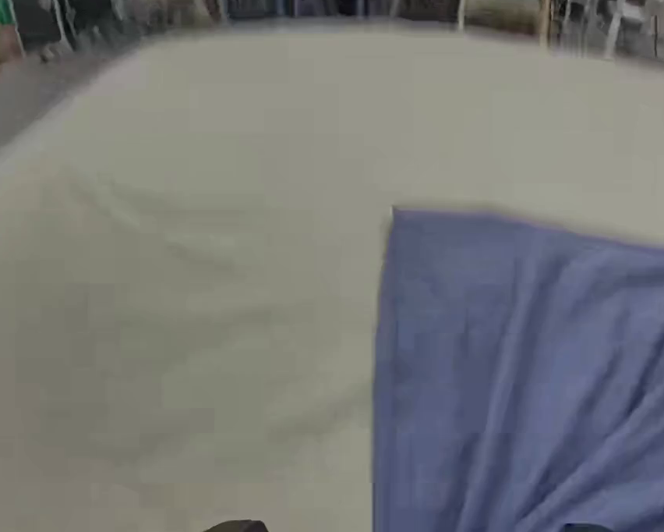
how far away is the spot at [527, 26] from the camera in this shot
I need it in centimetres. Depth: 246.7cm.
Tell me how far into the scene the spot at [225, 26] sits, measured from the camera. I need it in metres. Maybe 3.743m.
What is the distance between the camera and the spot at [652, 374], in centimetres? That's 30.9cm.
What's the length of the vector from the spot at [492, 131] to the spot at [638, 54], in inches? Around 174.4in, point to point.
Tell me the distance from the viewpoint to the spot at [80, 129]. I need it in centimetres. Somewhere near 87.3cm.
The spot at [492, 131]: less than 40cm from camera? No.
